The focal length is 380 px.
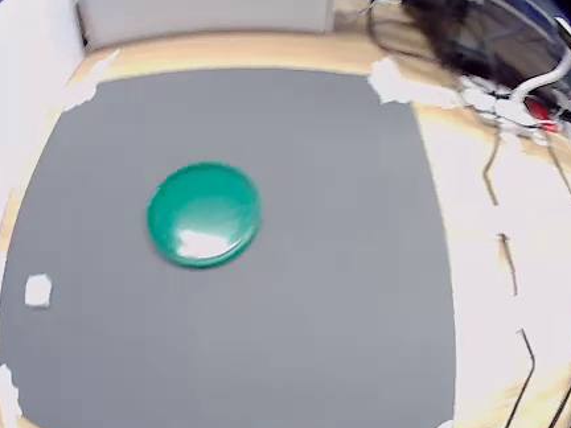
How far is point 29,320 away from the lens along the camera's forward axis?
22.7cm

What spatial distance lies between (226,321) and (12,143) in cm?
31.1

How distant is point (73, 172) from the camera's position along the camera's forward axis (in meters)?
0.30

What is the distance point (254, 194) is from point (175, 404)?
16.3 centimetres

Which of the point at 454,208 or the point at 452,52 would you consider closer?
the point at 454,208

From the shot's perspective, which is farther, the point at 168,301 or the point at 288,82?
the point at 288,82

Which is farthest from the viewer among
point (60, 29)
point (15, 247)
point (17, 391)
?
point (60, 29)

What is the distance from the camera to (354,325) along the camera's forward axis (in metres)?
0.24

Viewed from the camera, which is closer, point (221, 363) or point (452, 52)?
point (221, 363)

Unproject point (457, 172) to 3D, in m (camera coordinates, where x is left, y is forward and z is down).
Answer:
(-0.158, 0.305, -0.041)

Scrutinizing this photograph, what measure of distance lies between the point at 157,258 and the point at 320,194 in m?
0.13

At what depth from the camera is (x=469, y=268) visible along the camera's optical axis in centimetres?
25.8

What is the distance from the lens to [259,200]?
0.28m

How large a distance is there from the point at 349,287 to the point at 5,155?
368 mm

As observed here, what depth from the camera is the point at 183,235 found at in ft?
0.87

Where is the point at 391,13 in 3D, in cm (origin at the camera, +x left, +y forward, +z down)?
(-17.3, 47.5, -33.0)

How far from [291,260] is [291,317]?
1.59 inches

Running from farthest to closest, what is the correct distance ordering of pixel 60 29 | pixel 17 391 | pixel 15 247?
pixel 60 29, pixel 15 247, pixel 17 391

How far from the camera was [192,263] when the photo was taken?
25.3 cm

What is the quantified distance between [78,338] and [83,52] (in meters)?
0.42

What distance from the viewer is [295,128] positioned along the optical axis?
12.66 inches

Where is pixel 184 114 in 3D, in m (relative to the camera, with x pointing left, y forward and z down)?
(0.094, 0.332, -0.096)

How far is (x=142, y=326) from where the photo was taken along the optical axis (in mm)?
233
